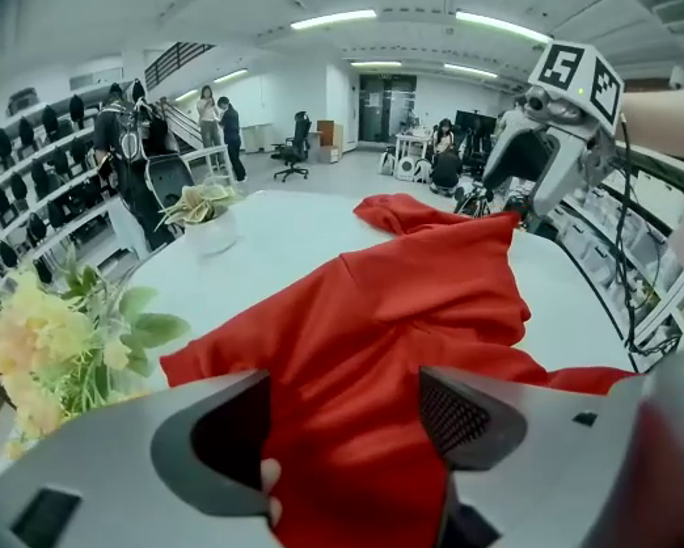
Looking through the camera, pixel <359, 223> is about 0.28 meters away.
Between pixel <416, 139> and pixel <253, 171>, the distance is 3.45 meters.
From the lens, pixel <416, 139> is about 3.19 meters away.
Looking through the camera, pixel <421, 168> is about 3.06 meters away.
